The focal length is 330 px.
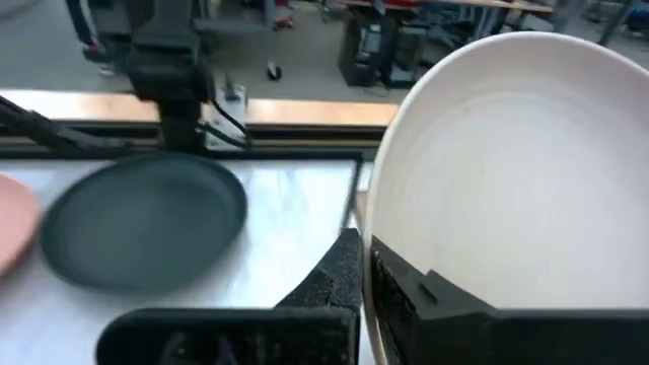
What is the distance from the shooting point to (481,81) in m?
0.143

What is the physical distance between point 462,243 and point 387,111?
47.8 cm

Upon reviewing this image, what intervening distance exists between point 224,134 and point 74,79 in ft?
6.857

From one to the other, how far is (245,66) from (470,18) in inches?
84.55

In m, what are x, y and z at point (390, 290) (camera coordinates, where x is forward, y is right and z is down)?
(0.073, 0.014, 0.024)

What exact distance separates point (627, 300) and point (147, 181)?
41.0cm

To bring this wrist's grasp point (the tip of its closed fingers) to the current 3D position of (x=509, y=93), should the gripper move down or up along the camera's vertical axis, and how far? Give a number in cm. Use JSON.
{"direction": "up", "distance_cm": 6.0}

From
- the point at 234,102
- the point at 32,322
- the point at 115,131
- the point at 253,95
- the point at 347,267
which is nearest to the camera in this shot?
the point at 347,267

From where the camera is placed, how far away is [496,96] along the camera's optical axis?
0.489 feet

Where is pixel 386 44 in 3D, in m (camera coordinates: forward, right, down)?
(2.322, 0.424, -0.986)

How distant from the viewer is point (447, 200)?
0.488 ft

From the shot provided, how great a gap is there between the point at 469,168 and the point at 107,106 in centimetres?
53.0

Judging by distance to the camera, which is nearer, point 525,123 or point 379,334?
point 379,334

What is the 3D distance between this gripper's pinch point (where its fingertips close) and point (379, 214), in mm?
20

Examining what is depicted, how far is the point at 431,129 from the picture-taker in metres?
0.141

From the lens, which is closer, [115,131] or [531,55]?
[531,55]

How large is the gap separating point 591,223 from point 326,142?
1.212 feet

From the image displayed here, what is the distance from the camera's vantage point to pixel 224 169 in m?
0.390

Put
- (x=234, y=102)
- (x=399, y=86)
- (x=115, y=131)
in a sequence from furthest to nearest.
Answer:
1. (x=399, y=86)
2. (x=234, y=102)
3. (x=115, y=131)

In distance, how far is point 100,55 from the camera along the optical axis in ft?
6.800

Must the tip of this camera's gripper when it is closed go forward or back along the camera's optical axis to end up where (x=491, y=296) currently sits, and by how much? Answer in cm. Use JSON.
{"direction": "forward", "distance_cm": 4.1}

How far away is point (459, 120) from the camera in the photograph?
14.6 cm

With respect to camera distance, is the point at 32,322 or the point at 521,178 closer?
the point at 521,178

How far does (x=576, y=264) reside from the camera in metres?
0.156

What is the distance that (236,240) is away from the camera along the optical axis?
32.8cm

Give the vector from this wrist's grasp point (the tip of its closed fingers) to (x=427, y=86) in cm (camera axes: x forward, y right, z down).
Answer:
(1.7, 2.8, -5.6)

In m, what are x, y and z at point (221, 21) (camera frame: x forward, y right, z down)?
(2.310, -0.744, -1.141)
